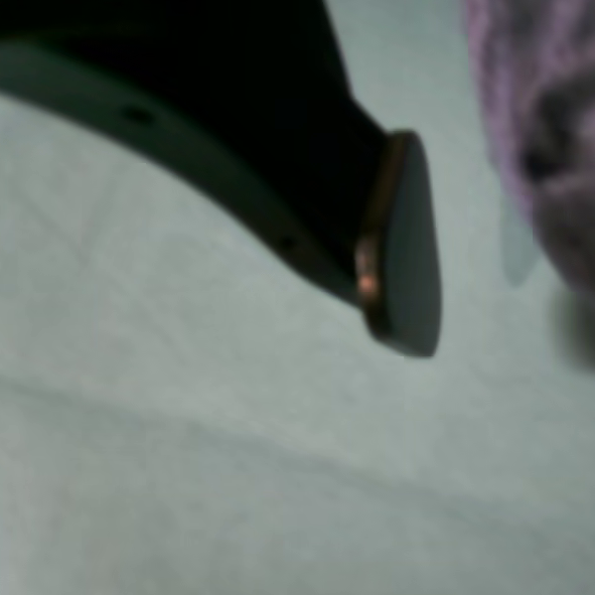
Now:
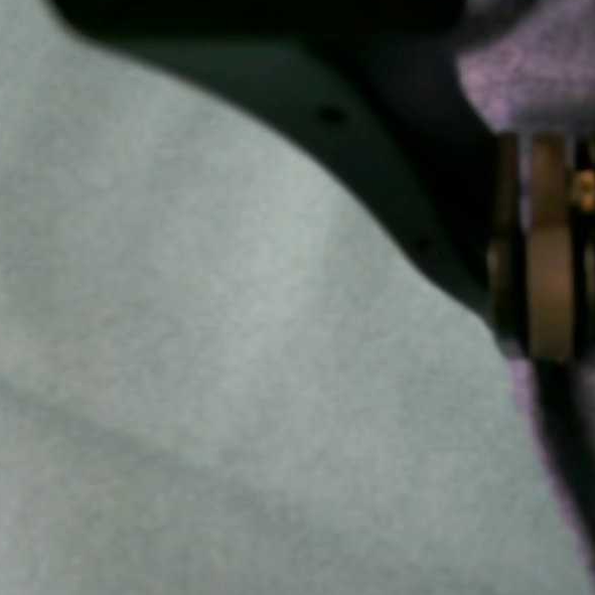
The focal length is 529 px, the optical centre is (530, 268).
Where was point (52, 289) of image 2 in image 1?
[250, 324]
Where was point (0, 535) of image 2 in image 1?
[223, 546]
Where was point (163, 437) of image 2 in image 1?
[378, 437]
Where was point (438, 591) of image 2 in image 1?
out of view
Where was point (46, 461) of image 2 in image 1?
[267, 472]
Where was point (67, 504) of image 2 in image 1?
[294, 506]
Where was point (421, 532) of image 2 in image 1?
out of view
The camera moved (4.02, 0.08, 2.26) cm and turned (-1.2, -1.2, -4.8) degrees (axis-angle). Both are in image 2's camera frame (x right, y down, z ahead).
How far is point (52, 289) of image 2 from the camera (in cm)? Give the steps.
Match in image 1: (250, 324)
Lens distortion: too large to triangulate
Estimated depth: about 13.5 cm
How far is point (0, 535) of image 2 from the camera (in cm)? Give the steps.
Match in image 1: (223, 546)
Lens distortion: too large to triangulate
Estimated depth: about 12.3 cm
